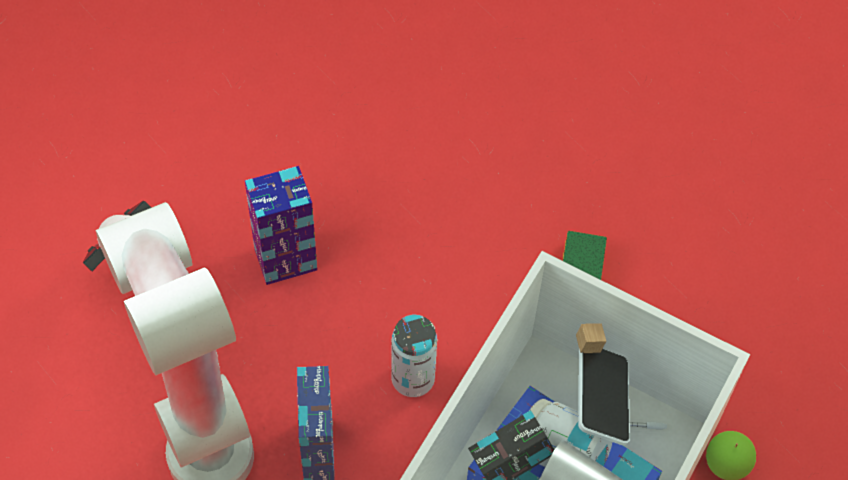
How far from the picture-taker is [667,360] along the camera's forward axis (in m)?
2.08

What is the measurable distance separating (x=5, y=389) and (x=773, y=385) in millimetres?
1083

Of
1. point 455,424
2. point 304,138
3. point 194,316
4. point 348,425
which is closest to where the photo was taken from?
point 194,316

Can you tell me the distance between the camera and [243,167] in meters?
2.37

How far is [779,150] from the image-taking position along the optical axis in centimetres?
240.3

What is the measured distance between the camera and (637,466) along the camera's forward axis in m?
2.06

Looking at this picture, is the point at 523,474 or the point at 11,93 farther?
the point at 11,93

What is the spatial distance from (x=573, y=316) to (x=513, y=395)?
0.15 metres

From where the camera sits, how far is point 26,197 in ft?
7.64

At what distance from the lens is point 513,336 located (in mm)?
2088

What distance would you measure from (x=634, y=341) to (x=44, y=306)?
0.85 m

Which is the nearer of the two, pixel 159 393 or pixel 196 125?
pixel 159 393

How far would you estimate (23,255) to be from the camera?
227.9cm

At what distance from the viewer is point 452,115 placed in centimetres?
242.2

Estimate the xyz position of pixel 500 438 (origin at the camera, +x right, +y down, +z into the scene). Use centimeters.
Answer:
(9.6, 24.9, 194.3)

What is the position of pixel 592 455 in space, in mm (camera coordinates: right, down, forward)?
(215, 275, 1976)

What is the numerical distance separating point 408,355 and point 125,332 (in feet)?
1.43
